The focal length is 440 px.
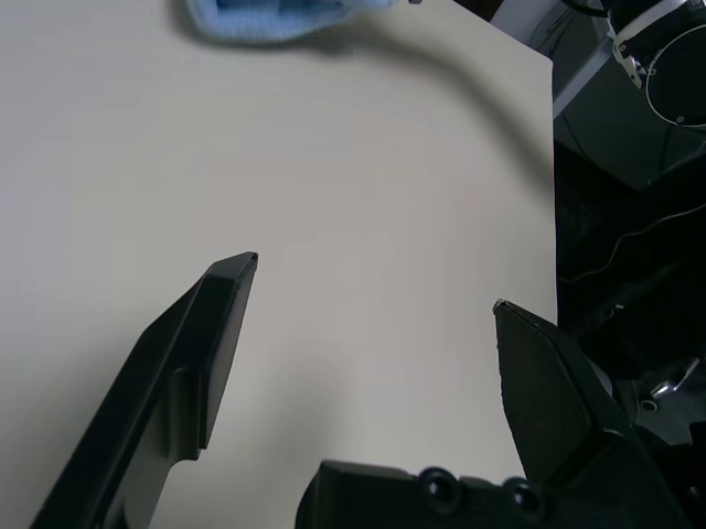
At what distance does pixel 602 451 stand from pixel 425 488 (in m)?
0.041

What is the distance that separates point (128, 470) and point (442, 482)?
0.044 m

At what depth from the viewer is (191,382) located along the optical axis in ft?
0.253

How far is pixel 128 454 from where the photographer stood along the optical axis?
0.202 feet

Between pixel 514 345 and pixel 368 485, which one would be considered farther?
pixel 514 345

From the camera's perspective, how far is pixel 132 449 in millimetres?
63

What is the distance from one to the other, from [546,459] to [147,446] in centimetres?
7.7

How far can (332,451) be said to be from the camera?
0.616 ft

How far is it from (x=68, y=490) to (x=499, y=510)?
0.057 metres

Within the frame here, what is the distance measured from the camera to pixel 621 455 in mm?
77

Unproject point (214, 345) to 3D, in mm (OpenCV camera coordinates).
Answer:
(-26, 15, 82)

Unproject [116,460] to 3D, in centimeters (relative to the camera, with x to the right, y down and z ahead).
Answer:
(-3.3, 2.7, 6.0)

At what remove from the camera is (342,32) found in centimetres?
40.4

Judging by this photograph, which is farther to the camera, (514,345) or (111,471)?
(514,345)

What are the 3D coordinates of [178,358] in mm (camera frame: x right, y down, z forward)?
(-31, 16, 77)

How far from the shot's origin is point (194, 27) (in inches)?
13.18

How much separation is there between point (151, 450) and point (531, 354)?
3.25 inches

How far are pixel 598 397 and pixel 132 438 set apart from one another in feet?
0.274

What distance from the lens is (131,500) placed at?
0.209 ft

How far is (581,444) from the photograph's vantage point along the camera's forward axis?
8.1cm
